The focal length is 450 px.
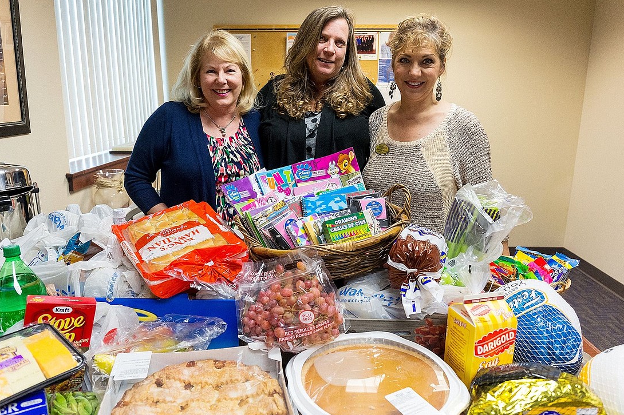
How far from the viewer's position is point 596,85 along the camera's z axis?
3.98m

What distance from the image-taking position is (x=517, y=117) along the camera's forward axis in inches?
167

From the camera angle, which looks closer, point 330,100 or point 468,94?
point 330,100

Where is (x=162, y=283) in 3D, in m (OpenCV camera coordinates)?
(-0.33, 0.17, 0.98)

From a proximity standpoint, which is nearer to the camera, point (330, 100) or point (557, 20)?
point (330, 100)

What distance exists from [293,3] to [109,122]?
6.31 feet

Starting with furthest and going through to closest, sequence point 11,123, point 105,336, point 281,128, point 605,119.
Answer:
point 605,119
point 11,123
point 281,128
point 105,336

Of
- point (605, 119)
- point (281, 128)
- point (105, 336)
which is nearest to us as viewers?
point (105, 336)

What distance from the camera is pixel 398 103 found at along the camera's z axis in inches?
69.1

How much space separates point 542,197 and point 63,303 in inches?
177

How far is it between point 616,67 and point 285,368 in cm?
403

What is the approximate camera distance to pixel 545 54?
411cm

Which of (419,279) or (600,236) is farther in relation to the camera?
(600,236)

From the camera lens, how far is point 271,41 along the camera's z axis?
4051 mm

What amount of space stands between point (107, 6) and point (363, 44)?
7.08ft

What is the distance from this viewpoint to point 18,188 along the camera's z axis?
1.33 meters

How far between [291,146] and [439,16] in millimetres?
3079

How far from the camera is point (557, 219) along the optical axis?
176 inches

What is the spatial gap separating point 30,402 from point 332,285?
574mm

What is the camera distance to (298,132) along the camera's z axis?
5.57 ft

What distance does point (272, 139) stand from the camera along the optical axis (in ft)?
5.56

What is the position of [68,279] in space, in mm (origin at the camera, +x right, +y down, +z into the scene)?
(-592, 174, 1079)

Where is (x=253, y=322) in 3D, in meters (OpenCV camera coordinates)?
(-0.12, 0.23, 0.90)
